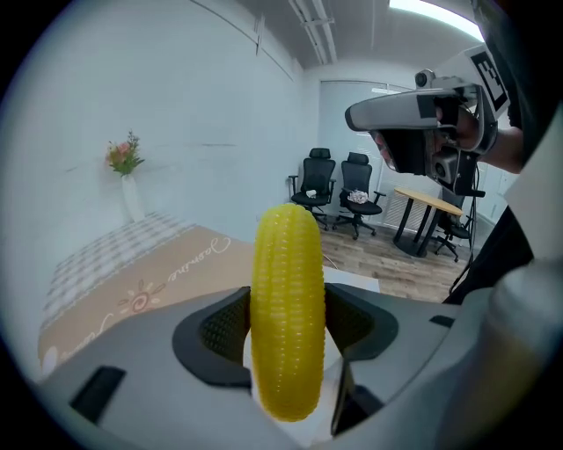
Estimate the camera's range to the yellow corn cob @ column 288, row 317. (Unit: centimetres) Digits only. 6.2
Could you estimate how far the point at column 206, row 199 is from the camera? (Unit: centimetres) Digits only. 83.6
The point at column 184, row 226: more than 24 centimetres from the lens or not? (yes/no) yes
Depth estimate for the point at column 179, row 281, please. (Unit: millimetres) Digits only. 212
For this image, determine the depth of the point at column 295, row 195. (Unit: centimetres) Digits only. 203.6
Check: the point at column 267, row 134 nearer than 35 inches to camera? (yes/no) no
